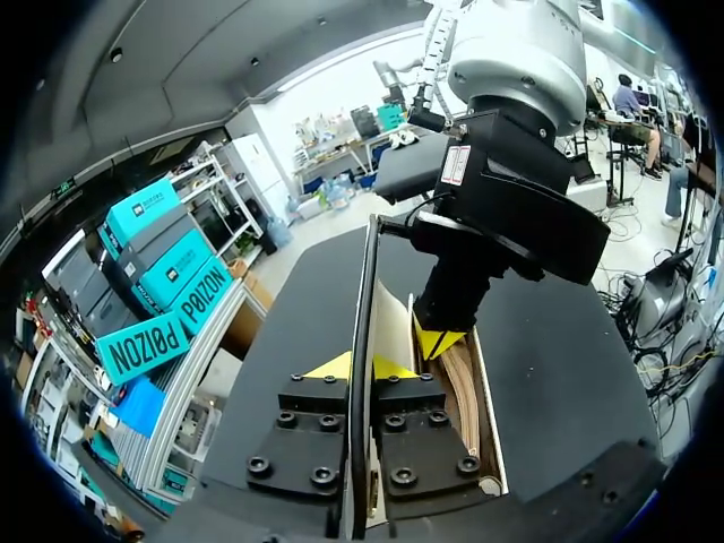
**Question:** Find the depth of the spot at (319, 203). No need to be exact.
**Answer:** 401 cm.

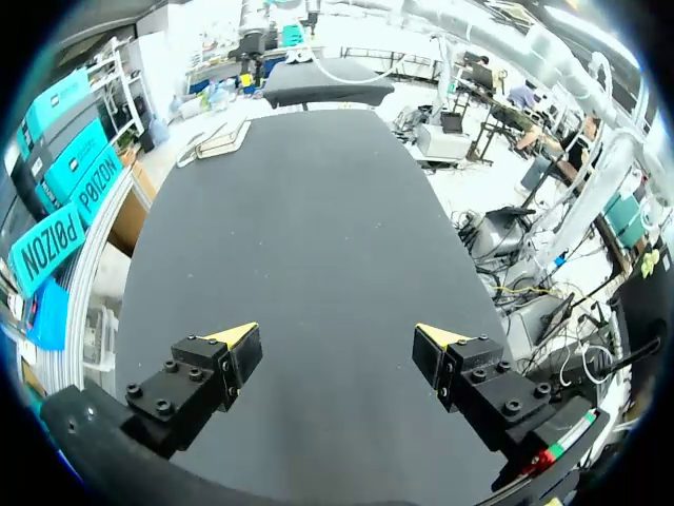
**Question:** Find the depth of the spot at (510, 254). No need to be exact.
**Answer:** 94 cm.

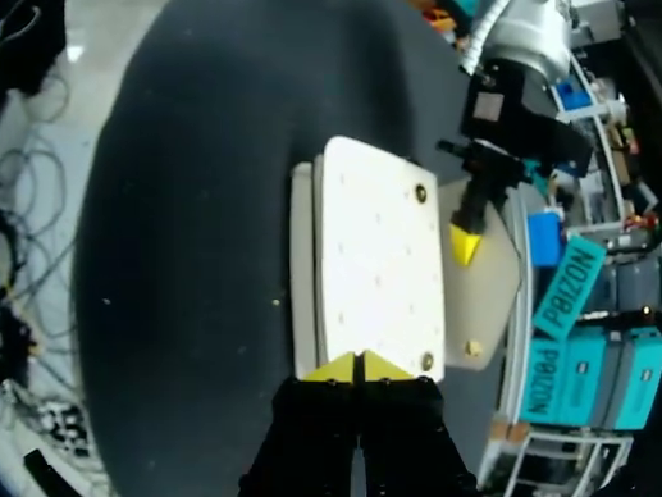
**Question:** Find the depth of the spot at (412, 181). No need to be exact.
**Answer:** 22 cm.

